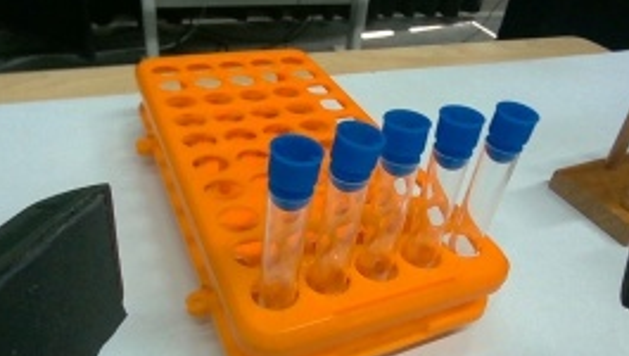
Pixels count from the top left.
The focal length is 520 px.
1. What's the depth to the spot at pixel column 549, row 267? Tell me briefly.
29.7cm.
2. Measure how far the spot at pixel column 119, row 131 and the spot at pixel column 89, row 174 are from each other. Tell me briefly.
Approximately 5.3cm.
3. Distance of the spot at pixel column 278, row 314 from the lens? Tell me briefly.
18.8cm or so.
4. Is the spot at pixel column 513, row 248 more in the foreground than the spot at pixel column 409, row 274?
No
